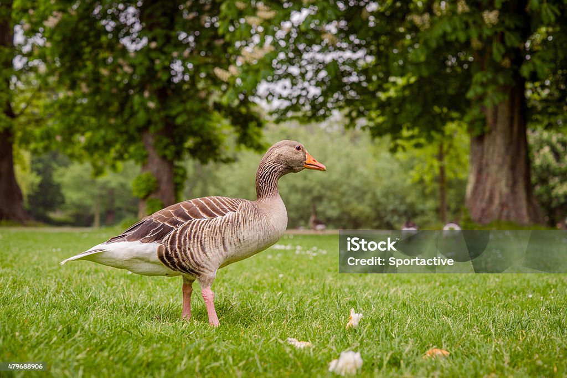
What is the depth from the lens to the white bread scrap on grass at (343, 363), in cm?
238.9
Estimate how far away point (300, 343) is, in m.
2.89
